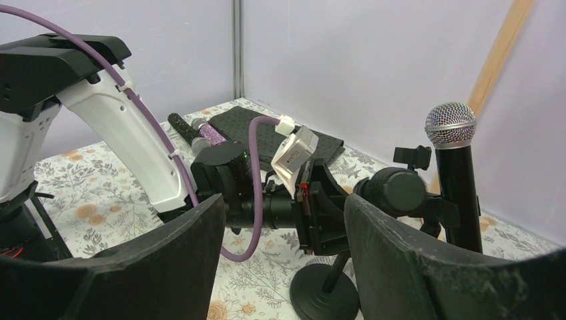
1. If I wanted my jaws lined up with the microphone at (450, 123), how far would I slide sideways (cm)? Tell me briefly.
17.4 cm right, more or less.
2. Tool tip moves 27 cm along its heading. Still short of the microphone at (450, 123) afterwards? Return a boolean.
False
